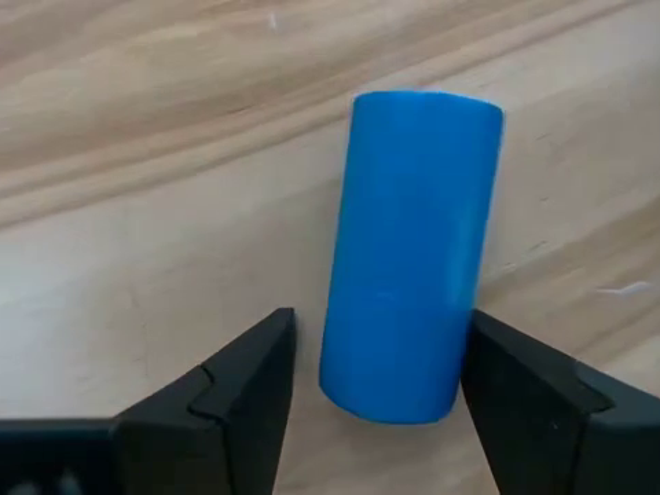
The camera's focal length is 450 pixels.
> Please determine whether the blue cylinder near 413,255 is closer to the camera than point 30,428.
no
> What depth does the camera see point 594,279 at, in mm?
It's 113 millimeters away.
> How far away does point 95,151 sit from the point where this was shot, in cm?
It's about 10.1 centimeters away.
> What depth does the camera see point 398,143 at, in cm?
Approximately 8.4 centimeters.
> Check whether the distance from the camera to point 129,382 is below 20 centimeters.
yes
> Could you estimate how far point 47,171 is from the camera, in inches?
Depth: 4.0 inches.
